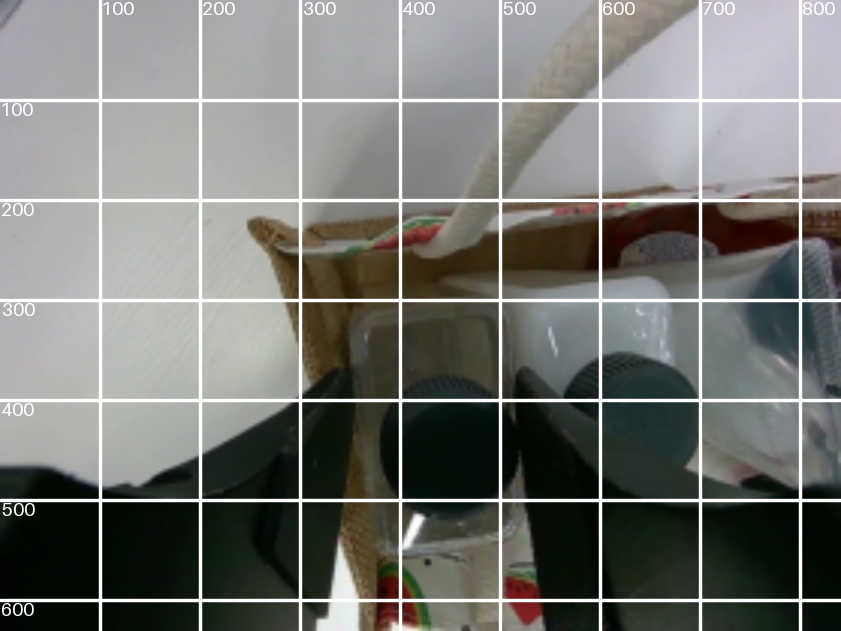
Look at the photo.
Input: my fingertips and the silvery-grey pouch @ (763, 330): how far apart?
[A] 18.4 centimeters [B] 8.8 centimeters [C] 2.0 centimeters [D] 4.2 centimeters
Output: [B]
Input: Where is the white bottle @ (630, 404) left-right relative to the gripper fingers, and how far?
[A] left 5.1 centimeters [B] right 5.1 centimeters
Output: [B]
